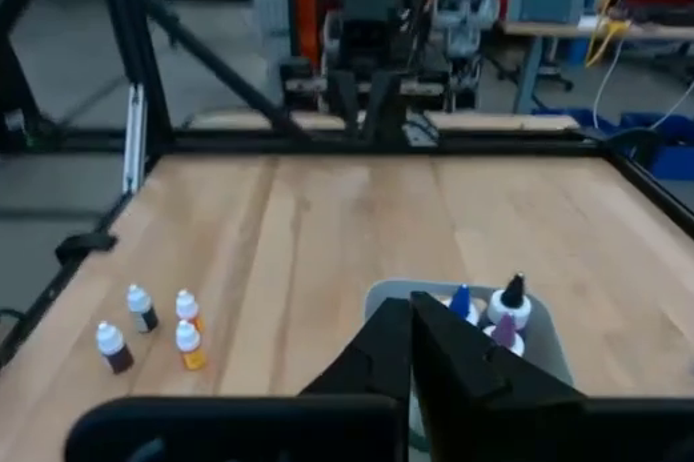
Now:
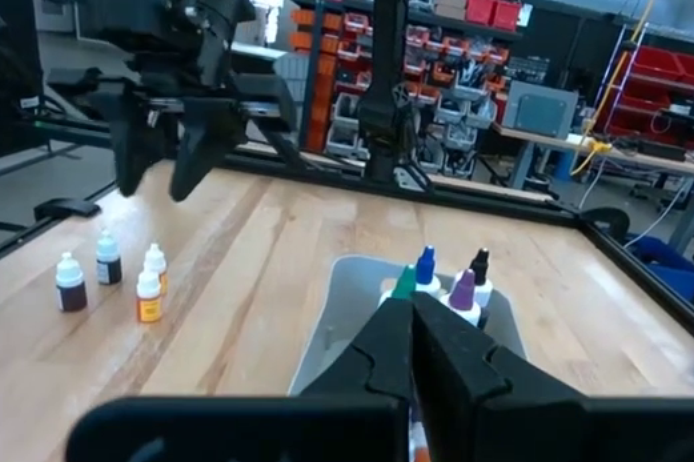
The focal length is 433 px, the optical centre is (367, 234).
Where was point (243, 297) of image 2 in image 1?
[278, 319]
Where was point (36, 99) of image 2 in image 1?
[20, 112]
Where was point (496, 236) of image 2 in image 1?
[518, 185]
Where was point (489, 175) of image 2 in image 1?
[496, 71]
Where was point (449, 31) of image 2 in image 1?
out of view
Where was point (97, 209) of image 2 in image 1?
[114, 240]
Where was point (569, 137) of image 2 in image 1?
[582, 21]
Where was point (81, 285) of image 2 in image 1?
[124, 348]
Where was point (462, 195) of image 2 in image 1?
[476, 139]
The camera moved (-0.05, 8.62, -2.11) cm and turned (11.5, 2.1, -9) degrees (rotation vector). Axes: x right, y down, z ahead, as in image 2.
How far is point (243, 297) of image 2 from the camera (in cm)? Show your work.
Same point in image 1: (278, 319)
Lens distortion: small
Without the rotation = (278, 319) rotated by (-11.5, -2.1, 9) degrees = (235, 397)
Parallax in y = 397 - 297 = 100 px
Pixels from centre = 397 - 234 = 163 px
Depth = (focal length · move down - pixels from centre · move ahead) / parallax = (433 · 8.62 - 163 · (-2.11)) / 100 = (3732.46 - (-343.93)) / 100 = 4076.39 / 100 = 40.8 cm
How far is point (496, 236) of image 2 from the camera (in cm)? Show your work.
Same point in image 1: (518, 185)
Lens distortion: small
Without the rotation = (518, 185) rotated by (-11.5, -2.1, 9) degrees = (500, 295)
Parallax in y = 295 - 236 = 59 px
Pixels from centre = 295 - 234 = 61 px
Depth = (focal length · move down - pixels from centre · move ahead) / parallax = (433 · 8.62 - 61 · (-2.11)) / 59 = (3732.46 - (-128.71)) / 59 = 3861.17 / 59 = 65.4 cm
